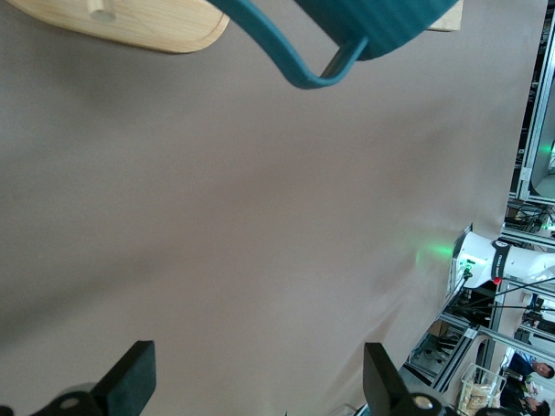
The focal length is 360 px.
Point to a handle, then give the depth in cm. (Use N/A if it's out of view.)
(291, 67), 14 cm

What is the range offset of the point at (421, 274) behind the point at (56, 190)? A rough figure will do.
71 cm

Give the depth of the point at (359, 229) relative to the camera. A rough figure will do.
67 cm

